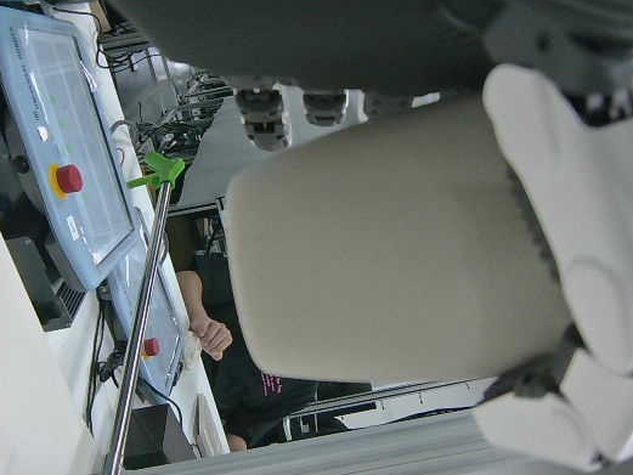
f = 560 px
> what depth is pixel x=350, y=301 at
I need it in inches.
Its depth is about 4.4 in.
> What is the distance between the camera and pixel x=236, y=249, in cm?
Around 12.4 cm.
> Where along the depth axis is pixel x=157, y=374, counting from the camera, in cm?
Maybe 95.8 cm.
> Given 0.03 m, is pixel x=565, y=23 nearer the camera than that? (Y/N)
N
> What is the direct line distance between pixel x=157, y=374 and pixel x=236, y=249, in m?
It's about 0.901 m.
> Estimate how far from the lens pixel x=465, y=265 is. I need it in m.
Somewhere near 0.104 m.
